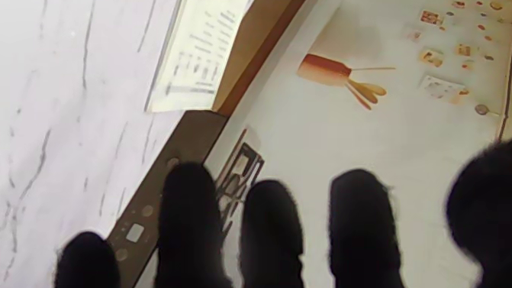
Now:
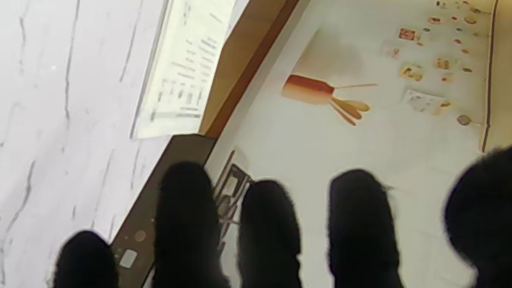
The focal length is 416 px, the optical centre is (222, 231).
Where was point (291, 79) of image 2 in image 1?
[307, 58]
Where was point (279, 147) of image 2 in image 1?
[292, 127]
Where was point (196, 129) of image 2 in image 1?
[209, 105]
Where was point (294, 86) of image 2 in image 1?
[310, 66]
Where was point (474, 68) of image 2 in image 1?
[496, 56]
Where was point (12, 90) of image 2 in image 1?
[31, 55]
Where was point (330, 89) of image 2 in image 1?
[347, 71]
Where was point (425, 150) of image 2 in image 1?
[440, 138]
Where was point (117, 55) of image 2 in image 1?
[136, 24]
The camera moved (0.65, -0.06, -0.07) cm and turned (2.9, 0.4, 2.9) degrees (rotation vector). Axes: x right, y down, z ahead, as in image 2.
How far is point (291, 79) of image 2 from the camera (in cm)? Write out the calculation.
Match in image 1: (307, 58)
Lens distortion: small
With the camera's turn undone = (307, 58) rotated by (-2.9, -0.4, -2.9) degrees = (294, 79)
Shift in x = 294 − 291 = 3 px, too small to triangulate
Depth by eye ≈ 67.6 cm
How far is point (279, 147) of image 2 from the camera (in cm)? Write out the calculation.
Match in image 1: (292, 127)
Lens distortion: small
With the camera's turn undone = (292, 127) rotated by (-2.9, -0.4, -2.9) degrees = (283, 146)
Shift in x = 283 − 279 = 4 px, too small to triangulate
Depth by eye ≈ 63.2 cm
